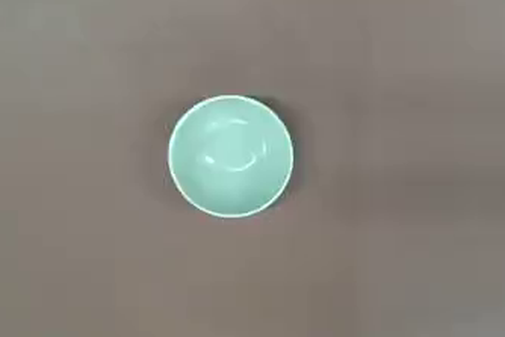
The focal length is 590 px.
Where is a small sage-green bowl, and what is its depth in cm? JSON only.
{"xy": [232, 154], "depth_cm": 60.0}
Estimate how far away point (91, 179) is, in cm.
62.0
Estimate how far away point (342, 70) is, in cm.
60.8
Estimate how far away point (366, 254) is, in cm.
64.8
